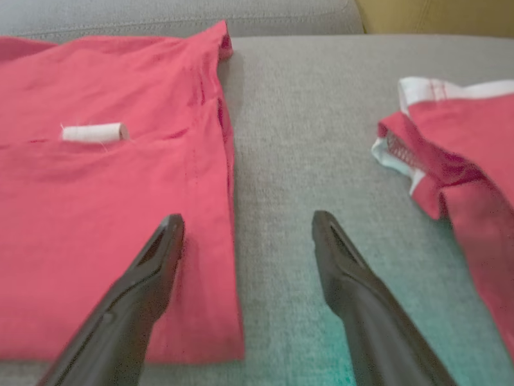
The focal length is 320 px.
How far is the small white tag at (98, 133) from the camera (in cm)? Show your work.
Physical size ~ 3.1 cm
Edge pixels: (61, 136), (127, 131)
Size in pixels = sqrt((127 - 61)**2 + (136 - 131)**2) = 66 px
Distance from the camera = focal length * physical size / size in pixels = 320 * 3.1 / 66 = 15.0 cm
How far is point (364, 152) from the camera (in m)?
0.153
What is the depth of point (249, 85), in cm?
19.6
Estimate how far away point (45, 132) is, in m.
0.163
